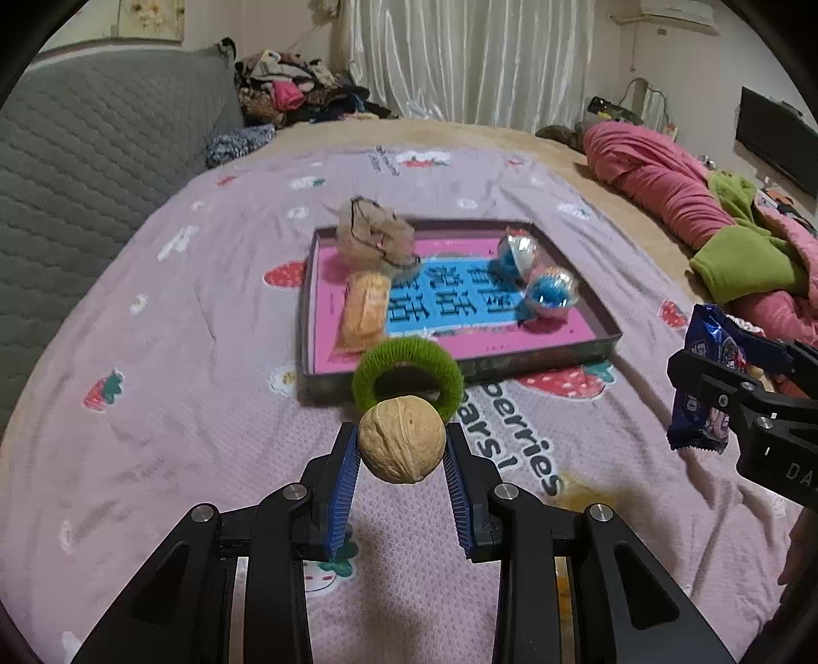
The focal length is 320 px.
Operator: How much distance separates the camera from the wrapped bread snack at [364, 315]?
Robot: It's roughly 27 centimetres from the lens.
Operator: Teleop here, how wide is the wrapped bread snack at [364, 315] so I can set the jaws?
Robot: I'd put it at 4 centimetres.
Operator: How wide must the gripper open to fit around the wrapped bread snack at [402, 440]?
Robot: 3 centimetres wide.
